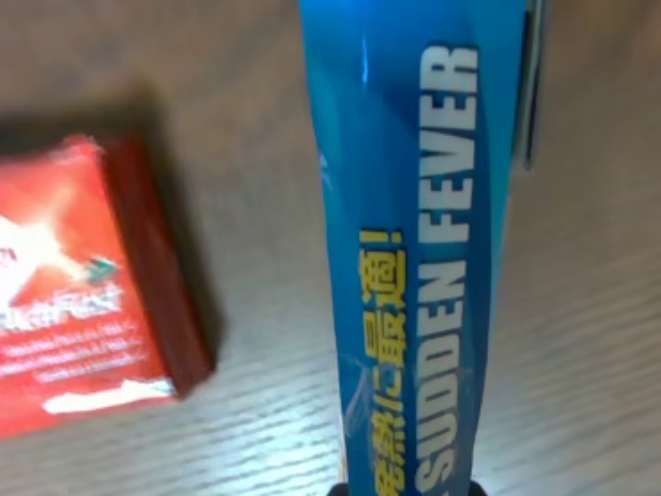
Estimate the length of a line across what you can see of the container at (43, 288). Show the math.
Physical span ≈ 7.9 cm
Edges: (13, 160), (79, 415)
Span in the image = √((79 - 13)² + (415 - 160)²) = 263 px
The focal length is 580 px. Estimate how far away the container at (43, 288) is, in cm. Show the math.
Depth = focal length × physical span / span in the image = 580 × 7.9 / 263 = 17.4 cm
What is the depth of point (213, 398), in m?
0.215
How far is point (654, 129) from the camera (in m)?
0.184
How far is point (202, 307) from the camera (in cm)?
20.6
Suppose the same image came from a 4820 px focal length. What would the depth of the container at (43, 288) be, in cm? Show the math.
Depth = focal length × physical span / span in the image = 4820 × 7.9 / 263 = 144.8 cm
